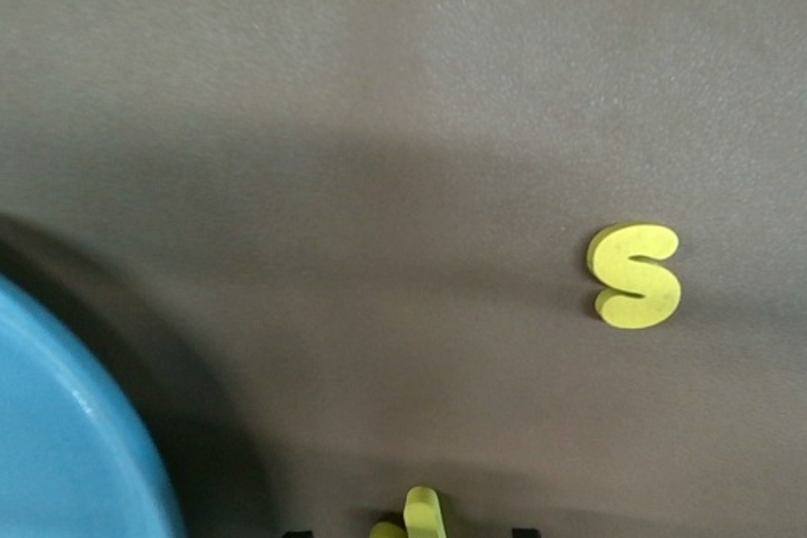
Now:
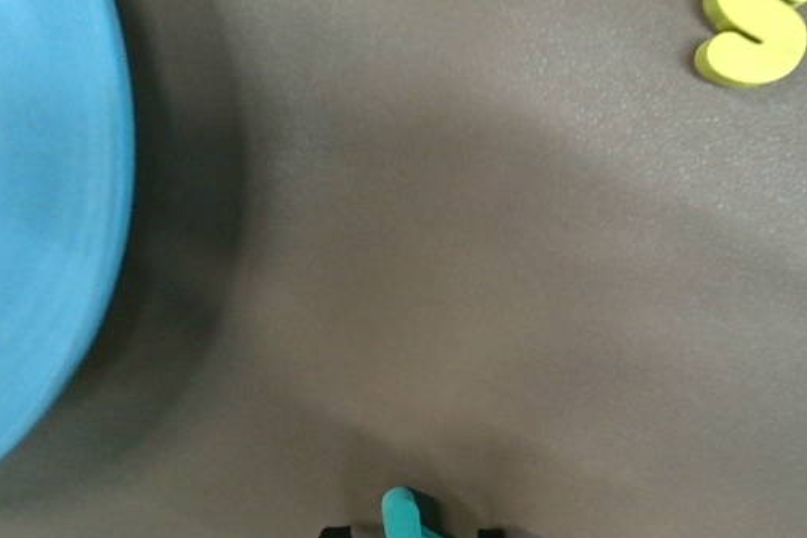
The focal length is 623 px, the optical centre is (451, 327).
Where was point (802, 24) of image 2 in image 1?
[671, 274]
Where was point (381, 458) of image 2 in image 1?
out of view
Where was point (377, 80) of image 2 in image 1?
[348, 387]
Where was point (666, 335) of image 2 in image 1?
[640, 516]
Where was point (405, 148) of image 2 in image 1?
[385, 430]
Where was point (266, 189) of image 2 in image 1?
[285, 486]
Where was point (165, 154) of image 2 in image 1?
[199, 480]
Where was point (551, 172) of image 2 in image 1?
[507, 419]
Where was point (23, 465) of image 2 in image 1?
out of view
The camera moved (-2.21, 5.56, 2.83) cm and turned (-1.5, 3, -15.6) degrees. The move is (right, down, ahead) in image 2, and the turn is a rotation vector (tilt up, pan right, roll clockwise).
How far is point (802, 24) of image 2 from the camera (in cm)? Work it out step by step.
In image 1: (671, 274)
Lens distortion: small
Corrected for the turn = (671, 274) rotated by (1.5, -3, 15.6) degrees = (644, 315)
Parallax in y = 315 - 24 = 291 px
Pixels from centre = 315 - 327 = -12 px
Depth = (focal length * move down - pixels from centre * move ahead) / parallax = (623 * 5.56 - (-12) * 2.83) / 291 = (3463.88 - (-33.96)) / 291 = 3497.84 / 291 = 12.0 cm
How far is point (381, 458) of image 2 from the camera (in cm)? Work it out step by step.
In image 1: out of view, so can't triangulate
Depth by eye: about 15.6 cm
